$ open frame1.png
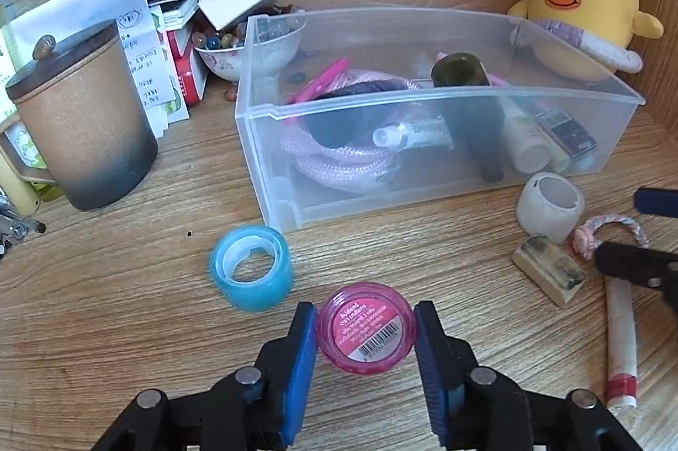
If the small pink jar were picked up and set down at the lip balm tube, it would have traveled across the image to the right.
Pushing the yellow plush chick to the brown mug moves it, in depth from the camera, closer
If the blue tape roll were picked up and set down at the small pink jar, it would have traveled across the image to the right.
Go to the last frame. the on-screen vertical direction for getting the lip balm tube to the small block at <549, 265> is up
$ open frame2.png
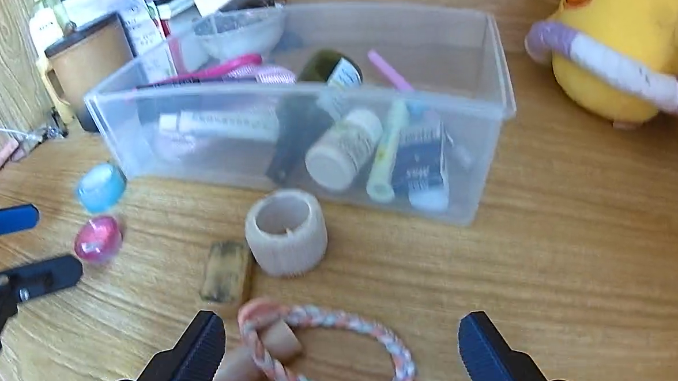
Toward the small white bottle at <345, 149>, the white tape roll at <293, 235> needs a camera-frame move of 2.3 centimeters to the right, 4.1 centimeters up and 1.1 centimeters forward.
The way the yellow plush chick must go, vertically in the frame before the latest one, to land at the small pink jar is down.
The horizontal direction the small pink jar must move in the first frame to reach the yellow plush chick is right.
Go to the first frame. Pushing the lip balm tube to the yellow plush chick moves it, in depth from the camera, farther
